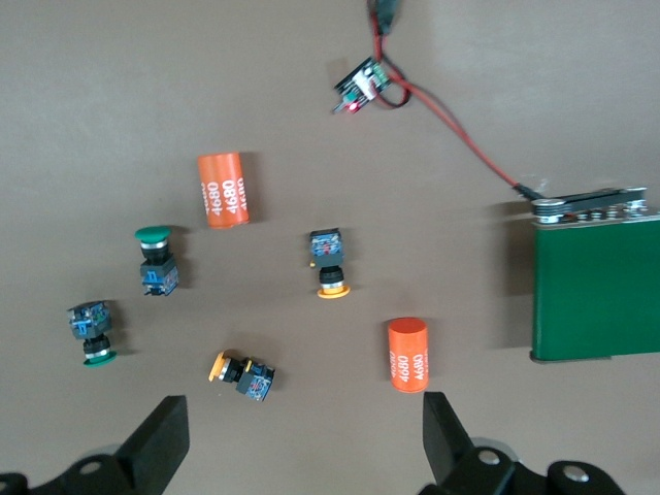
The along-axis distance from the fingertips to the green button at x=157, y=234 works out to 0.302 m.
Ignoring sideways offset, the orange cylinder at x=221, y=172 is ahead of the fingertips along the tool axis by 0.273 m.
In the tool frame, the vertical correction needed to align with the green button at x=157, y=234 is 0.056 m up.
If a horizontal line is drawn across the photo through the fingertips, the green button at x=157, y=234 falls above it.
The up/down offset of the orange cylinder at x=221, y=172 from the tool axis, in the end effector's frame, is 0.123 m up.
